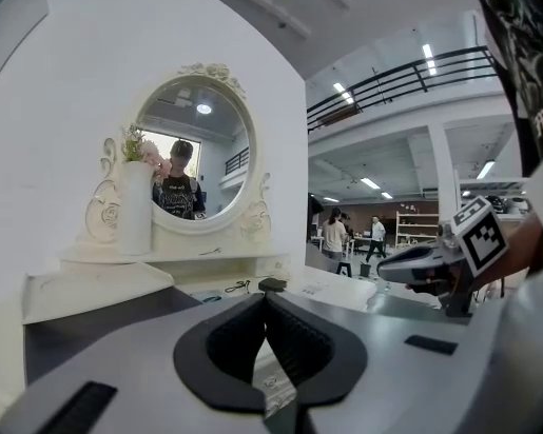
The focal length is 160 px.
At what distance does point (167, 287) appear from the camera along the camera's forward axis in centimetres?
22.8

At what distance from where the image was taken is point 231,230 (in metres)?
0.580

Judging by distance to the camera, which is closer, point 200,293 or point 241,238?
point 200,293

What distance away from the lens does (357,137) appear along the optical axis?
2.566 m

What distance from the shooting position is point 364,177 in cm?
451.9

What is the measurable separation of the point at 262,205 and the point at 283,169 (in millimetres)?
236

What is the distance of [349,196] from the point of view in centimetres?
505.2

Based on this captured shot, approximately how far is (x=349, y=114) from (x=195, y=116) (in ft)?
11.342

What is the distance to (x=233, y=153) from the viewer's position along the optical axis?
2.061ft

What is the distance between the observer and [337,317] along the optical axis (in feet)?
0.233

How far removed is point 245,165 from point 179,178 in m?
0.281

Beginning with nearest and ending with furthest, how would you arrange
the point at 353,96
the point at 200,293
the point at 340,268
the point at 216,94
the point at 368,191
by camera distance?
the point at 200,293 → the point at 216,94 → the point at 340,268 → the point at 353,96 → the point at 368,191

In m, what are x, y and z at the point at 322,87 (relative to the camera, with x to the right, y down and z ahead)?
(1.184, -2.961, 2.988)

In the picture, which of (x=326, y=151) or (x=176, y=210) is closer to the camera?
(x=176, y=210)

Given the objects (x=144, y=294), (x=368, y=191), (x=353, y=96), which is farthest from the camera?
(x=368, y=191)

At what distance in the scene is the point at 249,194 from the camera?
0.623 meters

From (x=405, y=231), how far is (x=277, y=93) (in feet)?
21.468

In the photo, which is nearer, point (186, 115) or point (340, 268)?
point (186, 115)

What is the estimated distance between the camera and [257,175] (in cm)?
65.0

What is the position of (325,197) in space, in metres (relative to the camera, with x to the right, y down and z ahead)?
(1.736, -0.632, 4.985)

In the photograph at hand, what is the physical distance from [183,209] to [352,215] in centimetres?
596.5

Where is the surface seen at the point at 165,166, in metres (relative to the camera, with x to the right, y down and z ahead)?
(-0.313, -0.150, 0.403)

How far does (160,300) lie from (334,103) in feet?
13.562
